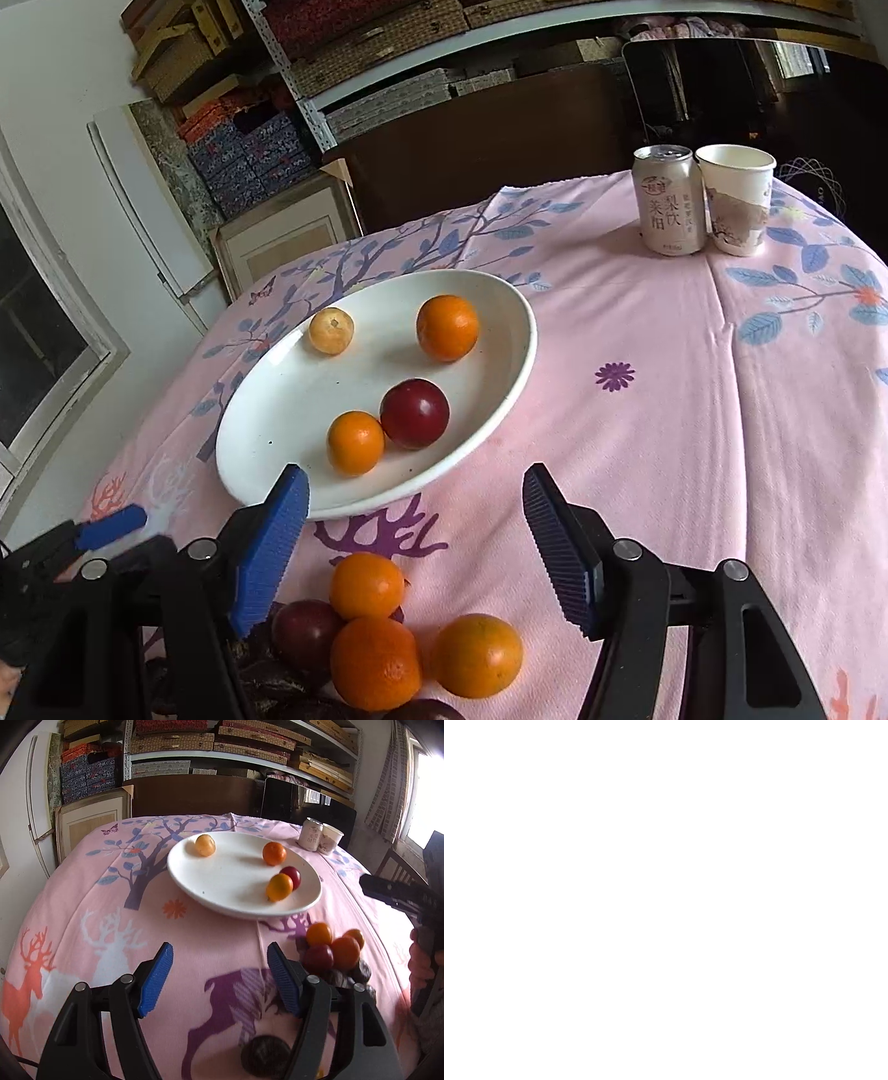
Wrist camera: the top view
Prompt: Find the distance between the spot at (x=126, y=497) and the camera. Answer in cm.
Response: Around 31.3 centimeters.

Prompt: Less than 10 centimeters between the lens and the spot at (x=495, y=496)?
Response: no

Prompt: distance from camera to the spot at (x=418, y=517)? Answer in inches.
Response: Depth: 8.3 inches.

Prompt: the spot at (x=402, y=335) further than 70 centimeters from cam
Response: no

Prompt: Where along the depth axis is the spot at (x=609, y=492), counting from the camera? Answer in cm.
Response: I'd say 18.1 centimeters.

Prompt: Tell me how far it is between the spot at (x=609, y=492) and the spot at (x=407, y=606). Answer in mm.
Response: Estimated: 115 millimeters.

